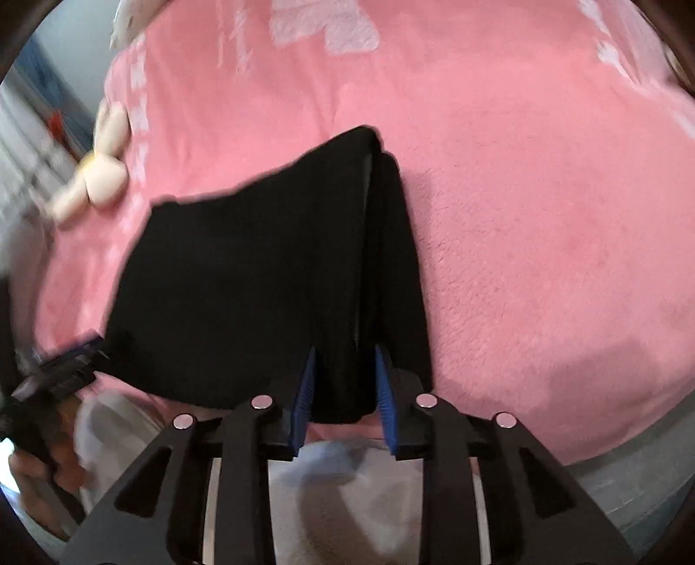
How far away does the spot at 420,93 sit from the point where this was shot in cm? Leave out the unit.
26.9

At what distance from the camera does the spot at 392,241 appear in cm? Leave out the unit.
14.7

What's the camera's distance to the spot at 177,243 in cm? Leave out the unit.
21.9

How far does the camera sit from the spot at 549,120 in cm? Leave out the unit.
15.1

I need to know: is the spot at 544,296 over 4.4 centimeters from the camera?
yes

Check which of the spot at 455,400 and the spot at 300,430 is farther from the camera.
spot at 455,400

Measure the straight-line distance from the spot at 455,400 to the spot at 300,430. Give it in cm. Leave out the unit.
6.9

